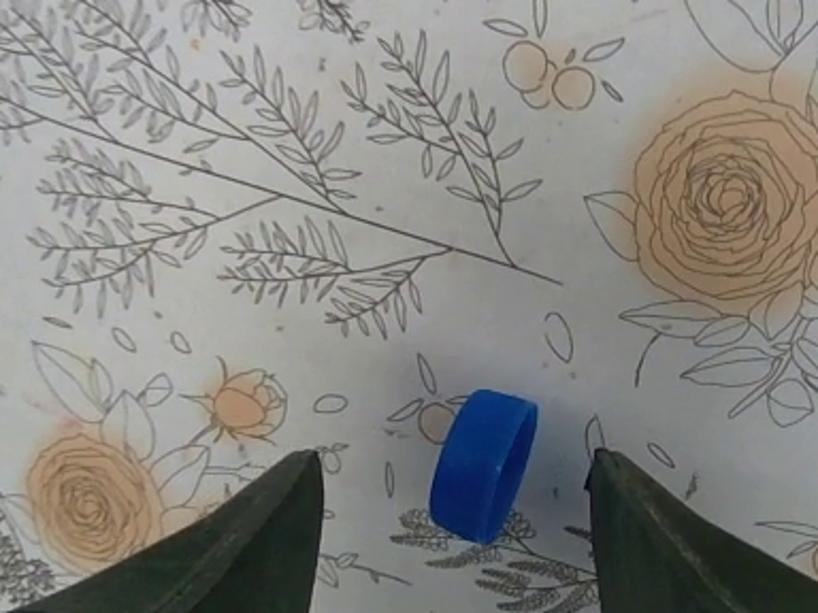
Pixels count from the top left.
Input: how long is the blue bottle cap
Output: It's 0.029 metres long.
